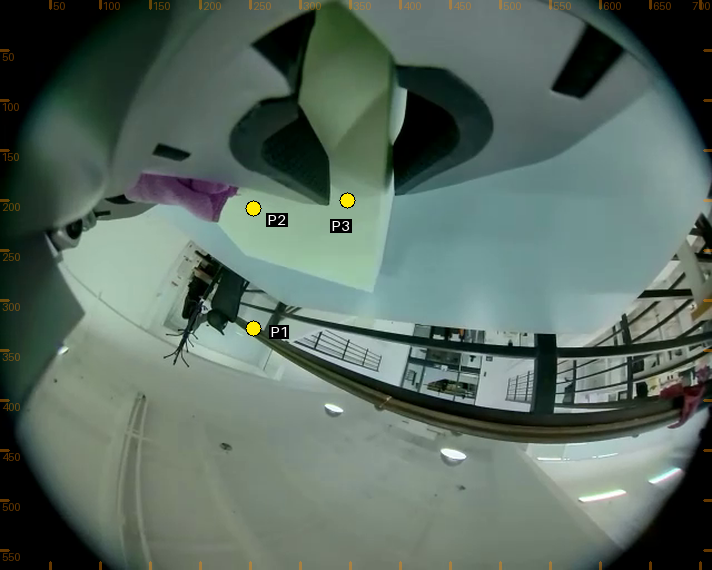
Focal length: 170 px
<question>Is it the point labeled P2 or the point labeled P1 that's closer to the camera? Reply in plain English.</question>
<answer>It looks like the point labeled P2 is nearer.</answer>
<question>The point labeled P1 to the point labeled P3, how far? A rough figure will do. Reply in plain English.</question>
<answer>It comes to 1.5 metres.</answer>
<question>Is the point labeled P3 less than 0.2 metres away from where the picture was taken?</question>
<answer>Yes</answer>
